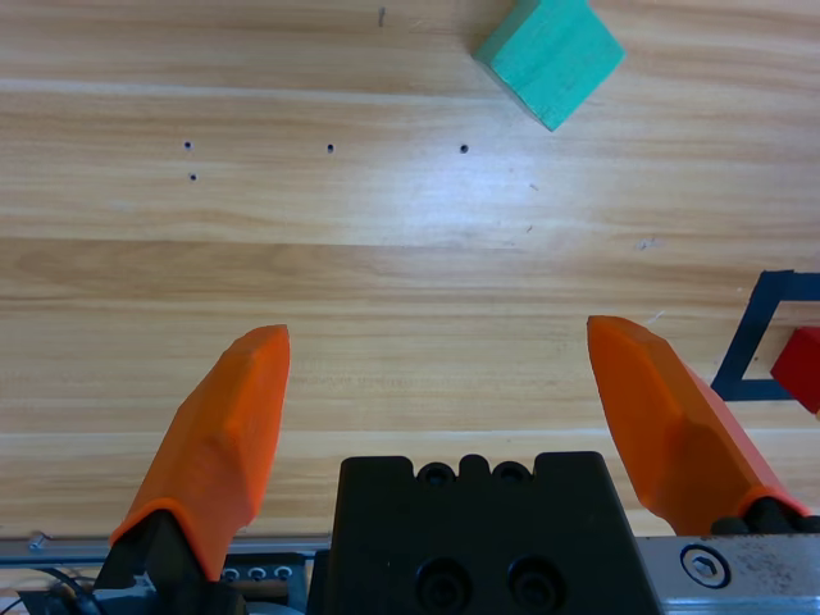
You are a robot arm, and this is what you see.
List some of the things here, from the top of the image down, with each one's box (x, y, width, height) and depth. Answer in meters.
green wooden block: [475, 0, 150, 131], 0.198 m
red block: [771, 327, 49, 87], 0.322 m

